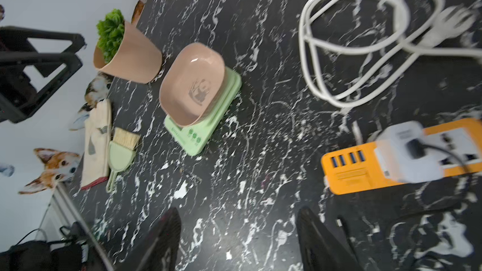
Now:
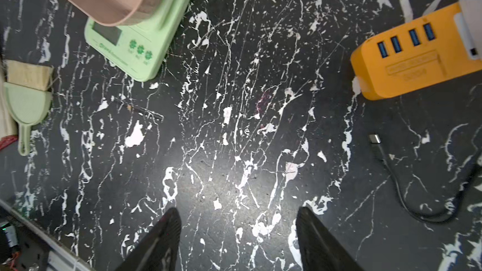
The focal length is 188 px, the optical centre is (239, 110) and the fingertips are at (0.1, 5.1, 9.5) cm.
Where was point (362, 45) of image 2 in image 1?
[323, 157]
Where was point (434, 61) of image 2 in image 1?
[364, 175]
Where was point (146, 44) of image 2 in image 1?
[198, 133]
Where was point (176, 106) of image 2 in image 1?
[210, 175]
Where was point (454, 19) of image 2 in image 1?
[374, 151]
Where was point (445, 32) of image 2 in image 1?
[370, 158]
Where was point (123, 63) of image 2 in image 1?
[182, 142]
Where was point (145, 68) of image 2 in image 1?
[195, 148]
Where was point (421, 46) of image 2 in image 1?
[356, 164]
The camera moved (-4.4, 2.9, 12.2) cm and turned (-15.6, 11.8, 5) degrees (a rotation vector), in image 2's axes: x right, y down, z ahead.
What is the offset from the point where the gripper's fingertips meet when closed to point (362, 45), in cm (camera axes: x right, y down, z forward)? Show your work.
Same point in image 1: (323, 157)
Lens distortion: small
Corrected for the turn = (323, 157) rotated by (15.6, -11.8, -5) degrees = (280, 98)
Shift in x = 280 - 362 = -82 px
Pixels from centre = 280 - 239 = 41 px
Depth = (focal length * move right - pixels from centre * move ahead) / shift = (188 * (-4.4) - 41 * 12.2) / (-82) = (-827.2 - 500.2) / (-82) = -1327.4 / (-82) = 16.2 cm
Right of the camera ≈ 10.7 cm
Down from the camera ≈ -5.2 cm
From the fingertips = (right, down, depth) - fingertips = (10.7, -5.2, 16.2) - (0.1, 5.1, 9.5) = (10.6, -10.3, 6.7) cm
Between the fingers? no
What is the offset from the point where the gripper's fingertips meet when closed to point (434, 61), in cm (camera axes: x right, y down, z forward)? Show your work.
Same point in image 1: (364, 175)
Lens distortion: small
Corrected for the turn = (364, 175) rotated by (15.6, -11.8, -5) degrees = (312, 110)
Shift in x = 312 - 434 = -122 px
Pixels from centre = 312 - 239 = 73 px
Depth = (focal length * move right - pixels from centre * move ahead) / shift = (188 * (-4.4) - 73 * 12.2) / (-122) = (-827.2 - 890.6) / (-122) = -1717.8 / (-122) = 14.1 cm
Right of the camera ≈ 14.7 cm
Down from the camera ≈ -3.4 cm
From the fingertips = (right, down, depth) - fingertips = (14.7, -3.4, 14.1) - (0.1, 5.1, 9.5) = (14.6, -8.5, 4.6) cm
Between the fingers? no
